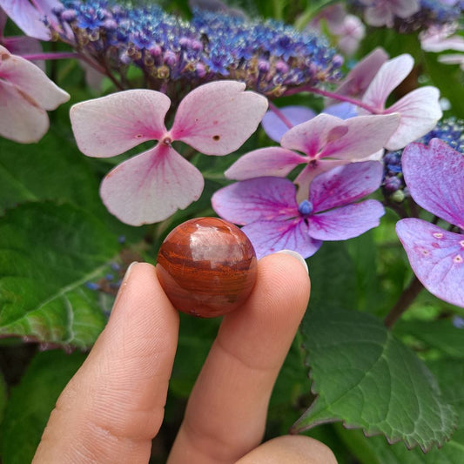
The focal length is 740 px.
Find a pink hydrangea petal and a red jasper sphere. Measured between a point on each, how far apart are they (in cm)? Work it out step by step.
Pink hydrangea petal: pixel (151, 186), depth ≈ 17.3 cm
Red jasper sphere: pixel (206, 266), depth ≈ 14.7 cm
Gap in the image plane ≈ 2.2 cm
Depth gap = 17.3 − 14.7 = 2.6 cm
Distance = √(gap in the image plane² + depth gap²) = √(2.2² + 2.6²) = 3.4 cm
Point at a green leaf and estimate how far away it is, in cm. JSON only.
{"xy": [372, 381], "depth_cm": 17.4}
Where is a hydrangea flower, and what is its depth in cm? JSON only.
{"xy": [163, 163], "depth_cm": 17.1}
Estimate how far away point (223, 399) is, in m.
0.17
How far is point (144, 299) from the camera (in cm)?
15.4
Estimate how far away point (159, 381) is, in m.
0.15
